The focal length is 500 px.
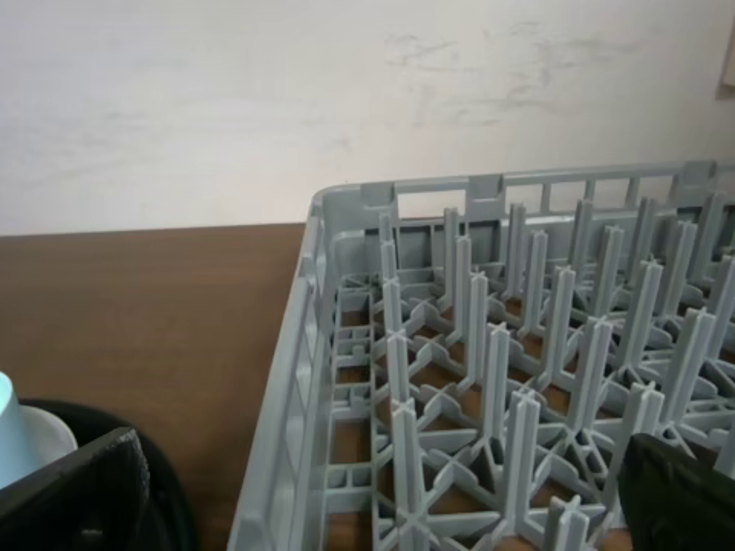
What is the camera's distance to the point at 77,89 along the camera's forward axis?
577 mm

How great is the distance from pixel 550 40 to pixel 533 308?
31.0 cm

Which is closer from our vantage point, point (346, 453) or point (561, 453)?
point (561, 453)

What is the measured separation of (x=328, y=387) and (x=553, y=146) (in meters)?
0.406

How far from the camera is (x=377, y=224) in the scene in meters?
0.451

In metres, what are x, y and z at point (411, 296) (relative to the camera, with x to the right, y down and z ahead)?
(0.039, 0.018, 0.442)

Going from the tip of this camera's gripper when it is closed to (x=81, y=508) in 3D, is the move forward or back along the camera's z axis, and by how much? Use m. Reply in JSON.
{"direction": "back", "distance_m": 0.018}

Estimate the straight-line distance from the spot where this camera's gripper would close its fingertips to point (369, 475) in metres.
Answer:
0.198

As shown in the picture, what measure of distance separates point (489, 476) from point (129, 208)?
0.566 metres

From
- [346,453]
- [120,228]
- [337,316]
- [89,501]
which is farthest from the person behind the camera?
[120,228]

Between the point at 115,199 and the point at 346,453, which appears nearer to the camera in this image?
the point at 346,453

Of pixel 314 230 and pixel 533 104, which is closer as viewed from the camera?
pixel 314 230

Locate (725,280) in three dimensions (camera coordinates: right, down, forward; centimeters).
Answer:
(22.3, 0.3, 30.2)

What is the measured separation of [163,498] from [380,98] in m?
0.448

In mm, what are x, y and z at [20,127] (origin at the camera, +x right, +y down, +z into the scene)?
(-418, -178, 605)

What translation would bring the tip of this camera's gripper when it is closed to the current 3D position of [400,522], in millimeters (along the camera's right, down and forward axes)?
(14, 87, 149)

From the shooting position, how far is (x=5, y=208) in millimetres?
661

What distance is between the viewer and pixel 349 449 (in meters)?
0.307

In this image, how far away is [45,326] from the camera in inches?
18.68

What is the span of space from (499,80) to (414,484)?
0.454 metres

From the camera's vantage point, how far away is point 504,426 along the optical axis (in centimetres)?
29.9

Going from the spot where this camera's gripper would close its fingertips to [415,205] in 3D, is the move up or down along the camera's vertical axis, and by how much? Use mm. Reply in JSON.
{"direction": "up", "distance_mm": 100}

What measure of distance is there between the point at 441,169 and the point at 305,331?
37.4 centimetres

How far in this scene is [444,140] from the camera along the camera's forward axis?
1.885 feet

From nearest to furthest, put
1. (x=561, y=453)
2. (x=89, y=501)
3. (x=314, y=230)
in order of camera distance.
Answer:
(x=89, y=501) → (x=561, y=453) → (x=314, y=230)

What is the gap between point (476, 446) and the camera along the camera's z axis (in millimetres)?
283

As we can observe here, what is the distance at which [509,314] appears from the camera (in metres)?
0.405
